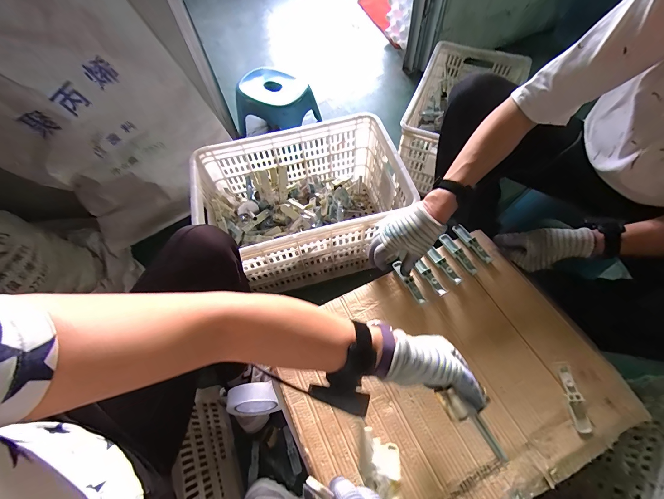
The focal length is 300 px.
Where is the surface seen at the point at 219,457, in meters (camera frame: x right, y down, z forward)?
(-0.244, 0.450, 0.640)

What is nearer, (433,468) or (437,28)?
(433,468)

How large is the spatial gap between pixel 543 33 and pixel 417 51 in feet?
1.879

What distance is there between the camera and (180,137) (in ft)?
3.322

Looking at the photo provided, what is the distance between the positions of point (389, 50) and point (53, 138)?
4.447 ft

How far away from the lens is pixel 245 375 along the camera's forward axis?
660 mm

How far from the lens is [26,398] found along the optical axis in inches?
6.75

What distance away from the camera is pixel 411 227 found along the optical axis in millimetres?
518

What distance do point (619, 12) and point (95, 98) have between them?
1146 mm

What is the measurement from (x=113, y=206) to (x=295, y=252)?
68.7cm

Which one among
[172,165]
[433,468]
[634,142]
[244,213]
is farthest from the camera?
[172,165]

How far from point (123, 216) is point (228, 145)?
0.499 m

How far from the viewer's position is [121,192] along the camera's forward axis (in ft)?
3.050

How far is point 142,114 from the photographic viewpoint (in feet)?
3.043

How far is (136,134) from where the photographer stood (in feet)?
3.054

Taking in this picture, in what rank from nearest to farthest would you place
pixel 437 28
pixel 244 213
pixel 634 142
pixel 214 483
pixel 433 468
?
pixel 433 468 → pixel 634 142 → pixel 214 483 → pixel 244 213 → pixel 437 28

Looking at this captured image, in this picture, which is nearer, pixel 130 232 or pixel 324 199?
pixel 324 199

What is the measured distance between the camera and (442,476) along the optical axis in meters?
0.435

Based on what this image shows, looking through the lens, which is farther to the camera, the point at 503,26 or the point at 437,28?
the point at 503,26

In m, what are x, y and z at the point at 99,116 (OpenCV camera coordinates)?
(-0.671, -0.383, 0.854)

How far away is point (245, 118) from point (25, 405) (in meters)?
1.078

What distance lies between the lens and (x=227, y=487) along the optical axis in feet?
2.003

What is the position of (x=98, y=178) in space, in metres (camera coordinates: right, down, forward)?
(-0.701, -0.214, 0.885)
